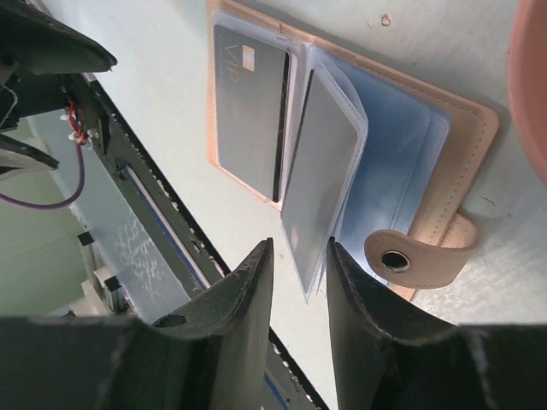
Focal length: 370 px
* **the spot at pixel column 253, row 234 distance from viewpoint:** 26.8 cm.
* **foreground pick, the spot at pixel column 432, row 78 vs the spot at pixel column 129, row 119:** The spot at pixel column 432, row 78.
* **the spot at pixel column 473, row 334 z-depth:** 3.1 cm.
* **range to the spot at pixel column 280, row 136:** 18.5 cm.
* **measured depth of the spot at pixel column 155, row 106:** 31.0 cm.
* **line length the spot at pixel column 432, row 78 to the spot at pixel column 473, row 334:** 11.3 cm.
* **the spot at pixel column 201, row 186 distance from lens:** 30.5 cm.
